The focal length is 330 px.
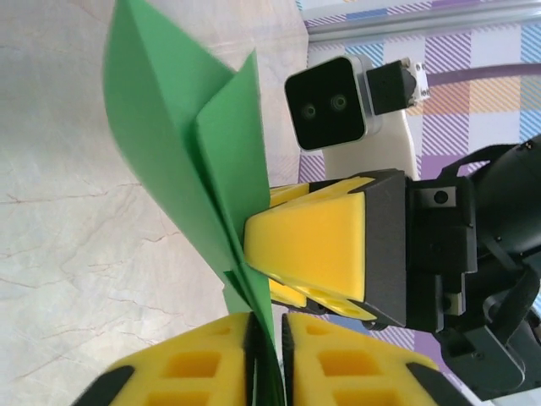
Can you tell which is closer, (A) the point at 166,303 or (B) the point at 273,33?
(A) the point at 166,303

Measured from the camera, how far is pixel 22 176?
181 millimetres

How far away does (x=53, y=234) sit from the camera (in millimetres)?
200

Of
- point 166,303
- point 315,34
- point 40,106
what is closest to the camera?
point 40,106

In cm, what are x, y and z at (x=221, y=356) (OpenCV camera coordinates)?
(-0.9, 3.1, 6.7)

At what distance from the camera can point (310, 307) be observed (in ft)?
0.516

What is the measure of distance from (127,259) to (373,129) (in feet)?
0.665

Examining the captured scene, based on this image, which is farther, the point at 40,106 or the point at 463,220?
the point at 40,106

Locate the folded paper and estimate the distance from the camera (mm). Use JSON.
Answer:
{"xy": [194, 170], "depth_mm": 85}

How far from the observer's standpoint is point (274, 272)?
0.321 ft

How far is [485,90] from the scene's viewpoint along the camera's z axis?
665 millimetres

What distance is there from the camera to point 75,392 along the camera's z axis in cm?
21.9

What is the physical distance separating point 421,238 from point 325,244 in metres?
0.065

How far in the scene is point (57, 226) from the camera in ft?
0.661

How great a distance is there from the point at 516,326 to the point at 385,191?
15.7 cm

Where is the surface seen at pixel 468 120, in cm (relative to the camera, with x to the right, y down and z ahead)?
(41.4, -17.0, 67.0)

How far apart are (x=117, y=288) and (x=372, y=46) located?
2.390 feet

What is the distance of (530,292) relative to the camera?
19.6 cm
